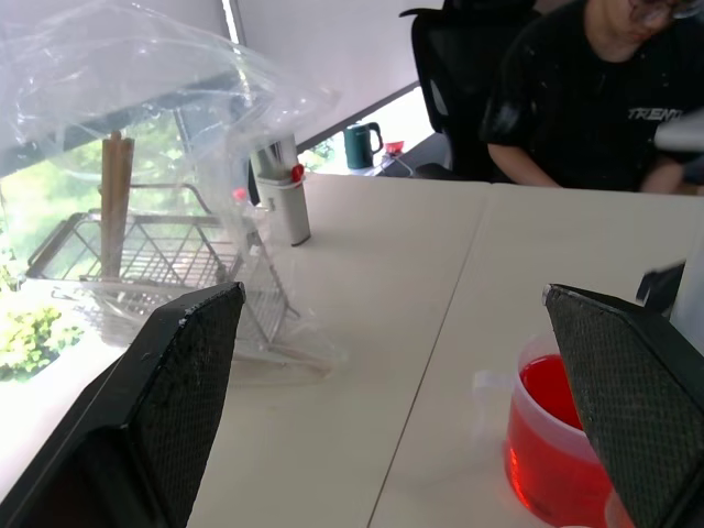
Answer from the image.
> The spot at (494,85) — depth? Answer in mm.
954 mm or so.
> The spot at (262,194) — depth? Answer in mm.
607 mm or so.
> The spot at (75,245) — depth? Answer in mm.
357 mm or so.
> The spot at (518,426) — depth? Answer in mm.
273 mm or so.
> The spot at (215,405) — depth? Answer in mm.
80 mm or so.
> The spot at (100,216) — depth? Answer in mm.
361 mm or so.
> Please compute the straight-line distance between the spot at (518,426) and the spot at (204,64). Answer in mm.
I'd say 339 mm.
> I want to know how far the spot at (204,64) is from the camera. Answer in mm.
Around 328 mm.
